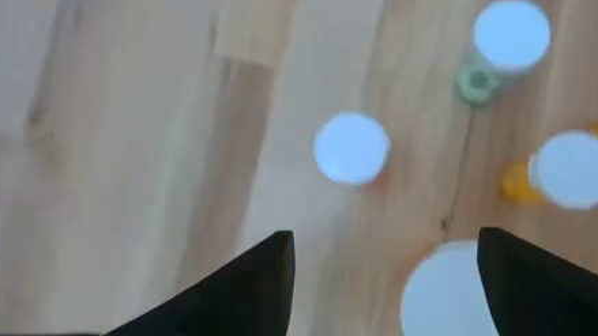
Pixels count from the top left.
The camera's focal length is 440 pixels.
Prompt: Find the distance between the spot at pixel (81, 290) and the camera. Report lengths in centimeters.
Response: 23.8

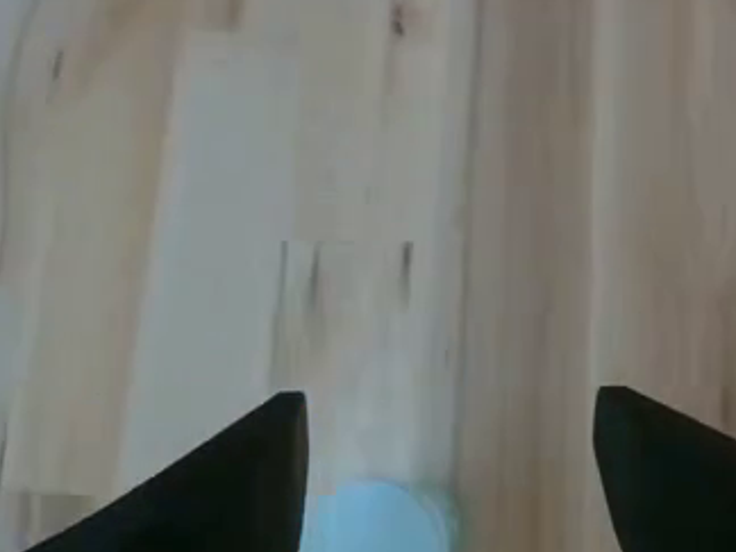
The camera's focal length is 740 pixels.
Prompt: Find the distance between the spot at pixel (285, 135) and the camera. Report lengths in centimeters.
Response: 22.8

